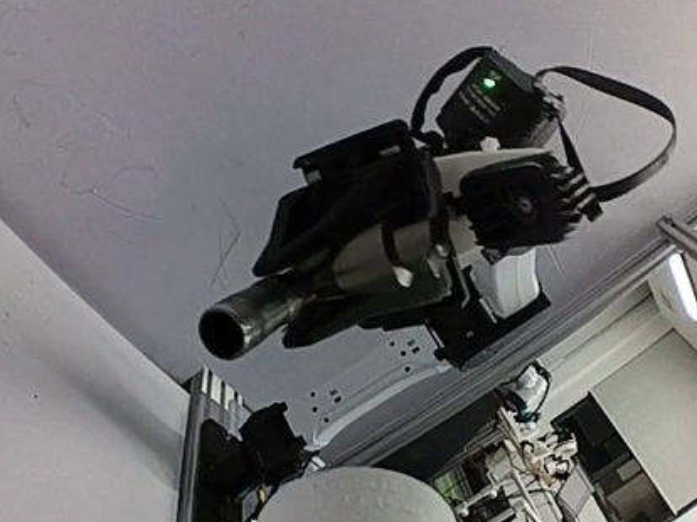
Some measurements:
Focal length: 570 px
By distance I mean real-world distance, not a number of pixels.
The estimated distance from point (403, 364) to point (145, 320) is 37.6 centimeters.
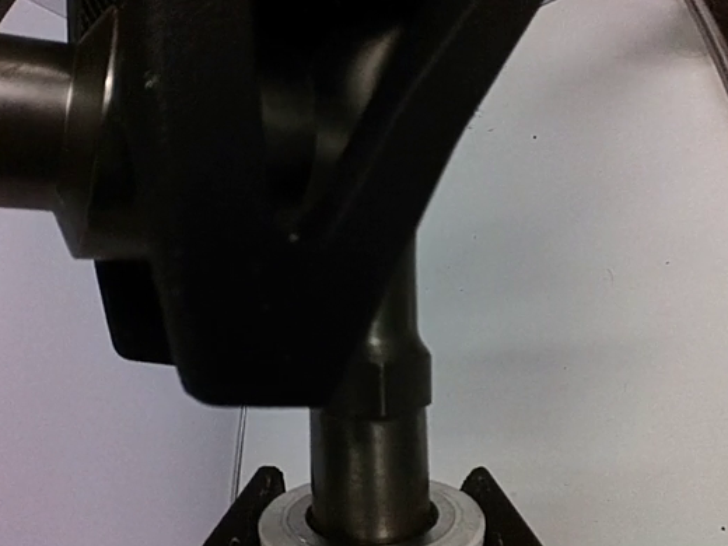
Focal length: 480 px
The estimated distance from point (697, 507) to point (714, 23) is 43.4 centimeters.
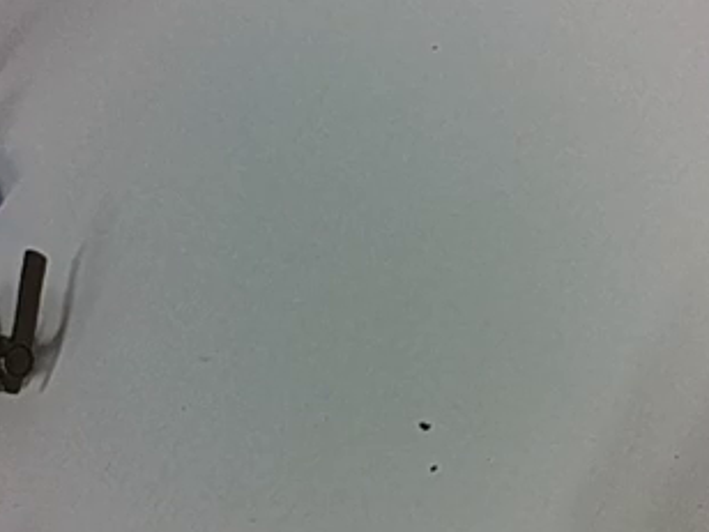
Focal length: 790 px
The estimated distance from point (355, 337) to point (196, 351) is 8.1 centimeters.
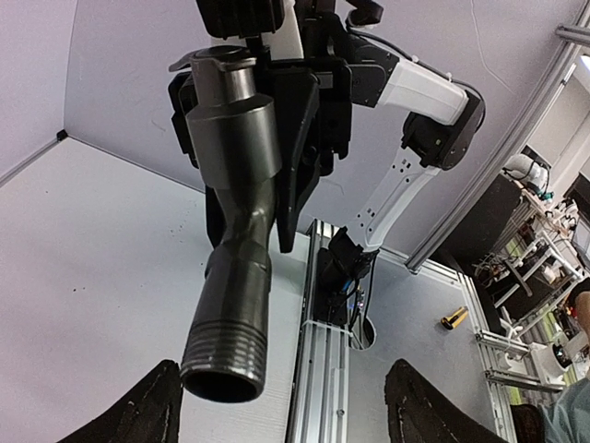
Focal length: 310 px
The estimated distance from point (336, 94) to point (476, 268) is 271.6 centimeters.
